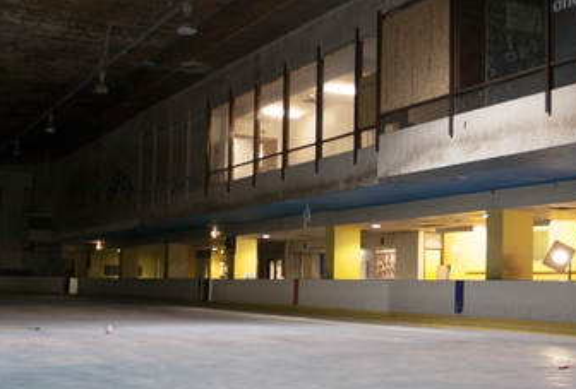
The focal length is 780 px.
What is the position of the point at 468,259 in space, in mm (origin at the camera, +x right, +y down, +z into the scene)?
(6459, 2368, 28004)

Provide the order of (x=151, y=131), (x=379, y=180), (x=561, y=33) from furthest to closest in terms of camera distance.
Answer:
1. (x=151, y=131)
2. (x=379, y=180)
3. (x=561, y=33)

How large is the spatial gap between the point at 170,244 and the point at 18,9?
57.1 ft

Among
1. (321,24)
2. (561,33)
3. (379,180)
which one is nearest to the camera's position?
(561,33)

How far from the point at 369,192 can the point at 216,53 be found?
7.07m

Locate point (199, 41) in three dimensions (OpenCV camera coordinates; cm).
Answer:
(-253, -430, 2273)

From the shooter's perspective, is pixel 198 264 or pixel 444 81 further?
pixel 198 264

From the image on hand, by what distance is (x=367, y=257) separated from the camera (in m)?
32.8

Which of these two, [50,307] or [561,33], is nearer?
[561,33]

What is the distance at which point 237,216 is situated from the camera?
27.4 metres

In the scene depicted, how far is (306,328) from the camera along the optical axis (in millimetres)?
17442

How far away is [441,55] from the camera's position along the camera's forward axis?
16.0 meters

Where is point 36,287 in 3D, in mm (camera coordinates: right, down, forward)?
(-14051, 5215, 43284)

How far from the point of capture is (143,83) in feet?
89.3

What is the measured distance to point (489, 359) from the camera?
1065 cm

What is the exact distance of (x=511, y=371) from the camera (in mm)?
9142

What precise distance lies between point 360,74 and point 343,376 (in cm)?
1223

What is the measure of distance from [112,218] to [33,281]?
1132cm

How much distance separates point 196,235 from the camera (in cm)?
3303

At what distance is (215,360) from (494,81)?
25.8 feet

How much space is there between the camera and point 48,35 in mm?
21314

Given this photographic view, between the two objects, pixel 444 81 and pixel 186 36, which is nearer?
pixel 444 81

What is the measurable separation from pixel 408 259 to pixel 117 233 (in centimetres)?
1515
